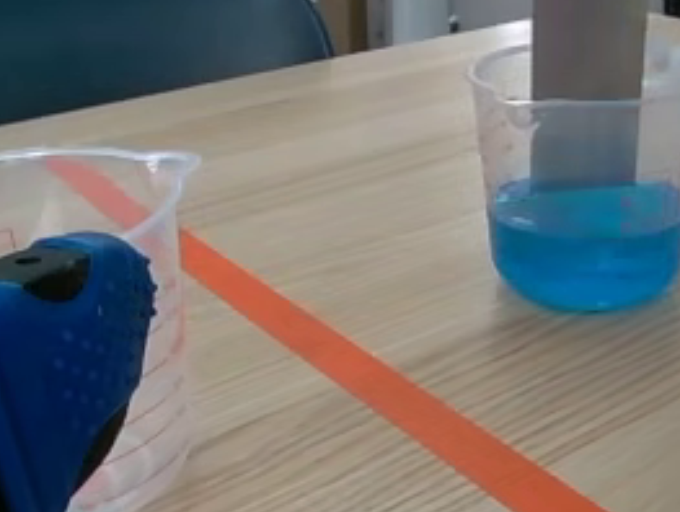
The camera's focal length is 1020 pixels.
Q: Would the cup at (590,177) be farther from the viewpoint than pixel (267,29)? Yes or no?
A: No
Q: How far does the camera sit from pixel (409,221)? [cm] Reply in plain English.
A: In camera coordinates, pixel (409,221) has a depth of 47.9 cm.
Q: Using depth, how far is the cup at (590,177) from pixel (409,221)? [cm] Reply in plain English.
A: Between the cup at (590,177) and pixel (409,221), the distance is 14.3 cm.
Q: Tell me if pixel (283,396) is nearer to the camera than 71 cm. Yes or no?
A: Yes
